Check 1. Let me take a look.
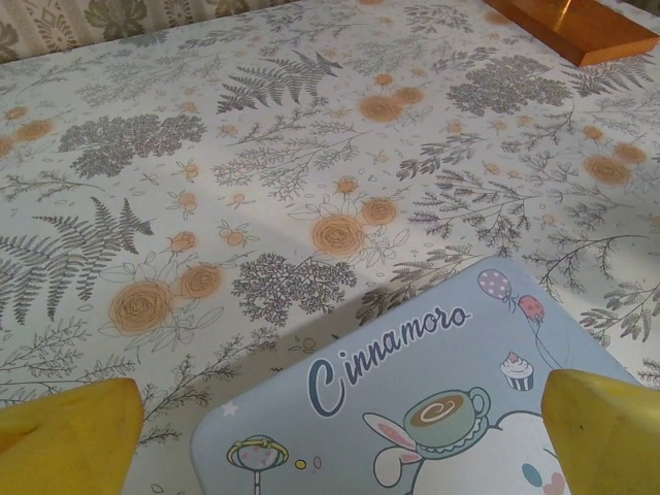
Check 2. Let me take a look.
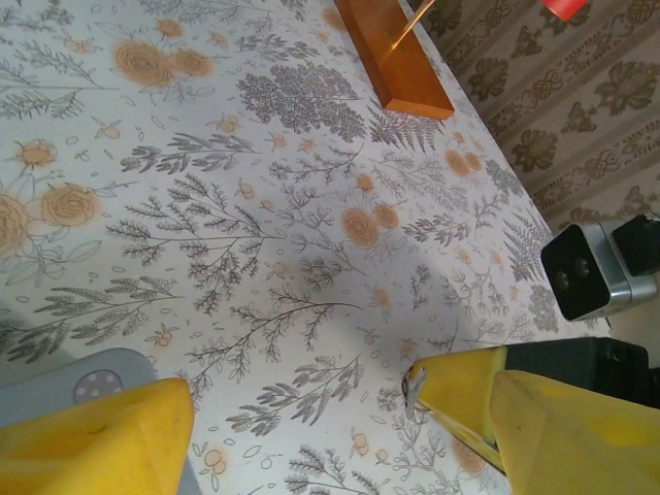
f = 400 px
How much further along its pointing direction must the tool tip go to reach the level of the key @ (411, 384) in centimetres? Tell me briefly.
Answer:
5.3 cm ahead.
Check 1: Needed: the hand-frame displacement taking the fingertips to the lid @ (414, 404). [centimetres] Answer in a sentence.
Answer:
Travel 3.1 cm right, 5.5 cm down and 4.9 cm forward.
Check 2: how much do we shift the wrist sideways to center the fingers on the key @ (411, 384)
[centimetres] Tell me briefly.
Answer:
Should be 3.0 cm right.
